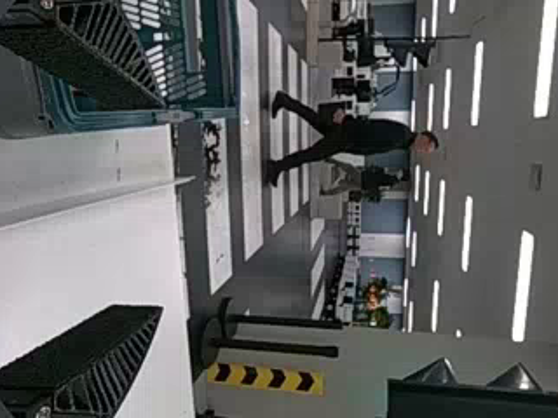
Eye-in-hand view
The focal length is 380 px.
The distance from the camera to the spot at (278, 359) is 266.2 centimeters.
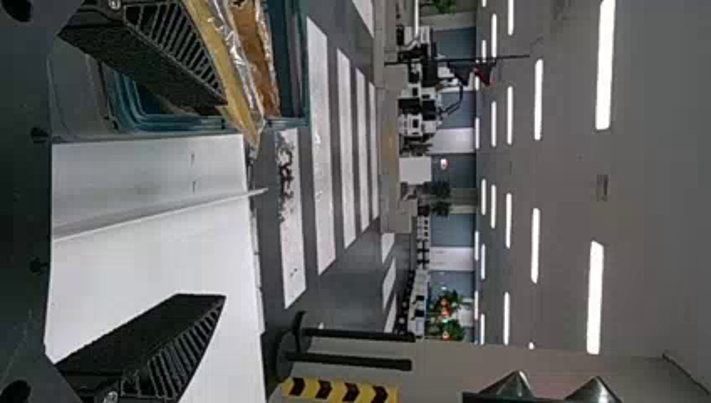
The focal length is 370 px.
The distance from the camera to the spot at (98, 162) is 35.7 centimeters.
